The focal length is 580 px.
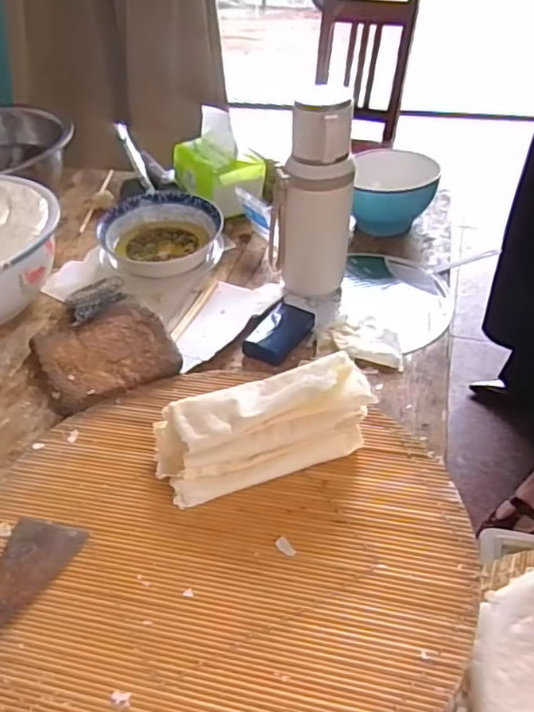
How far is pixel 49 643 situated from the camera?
16.02 inches

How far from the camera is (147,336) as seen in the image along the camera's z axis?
68.4 cm

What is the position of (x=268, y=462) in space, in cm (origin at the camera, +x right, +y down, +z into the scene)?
(0.0, 10.0, 53.0)

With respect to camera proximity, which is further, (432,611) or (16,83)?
(16,83)

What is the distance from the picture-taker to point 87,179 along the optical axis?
1086 millimetres

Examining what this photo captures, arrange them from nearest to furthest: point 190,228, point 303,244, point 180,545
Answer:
point 180,545, point 303,244, point 190,228

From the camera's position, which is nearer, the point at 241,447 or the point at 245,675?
the point at 245,675

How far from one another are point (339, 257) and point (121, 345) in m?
0.303

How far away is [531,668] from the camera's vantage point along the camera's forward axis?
50.5 centimetres

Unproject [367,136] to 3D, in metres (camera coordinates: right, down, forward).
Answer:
(0.252, -0.551, 1.672)

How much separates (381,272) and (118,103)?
0.869 metres

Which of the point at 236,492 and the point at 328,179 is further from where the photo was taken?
the point at 328,179

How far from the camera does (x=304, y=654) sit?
15.95 inches

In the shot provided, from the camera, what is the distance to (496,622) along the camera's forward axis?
53.8 cm

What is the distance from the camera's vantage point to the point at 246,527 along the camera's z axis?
1.621 ft

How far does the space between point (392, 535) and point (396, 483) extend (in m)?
0.057

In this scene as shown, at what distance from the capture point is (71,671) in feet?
1.282

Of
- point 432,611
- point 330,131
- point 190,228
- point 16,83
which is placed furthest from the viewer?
point 16,83

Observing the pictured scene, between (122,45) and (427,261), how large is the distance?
2.910ft

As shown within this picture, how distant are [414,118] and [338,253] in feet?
4.584

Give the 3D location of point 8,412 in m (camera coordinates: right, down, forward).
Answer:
(-0.290, 0.065, 0.630)

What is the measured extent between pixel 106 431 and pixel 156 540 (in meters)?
0.152

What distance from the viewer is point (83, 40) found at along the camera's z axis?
133.8 centimetres
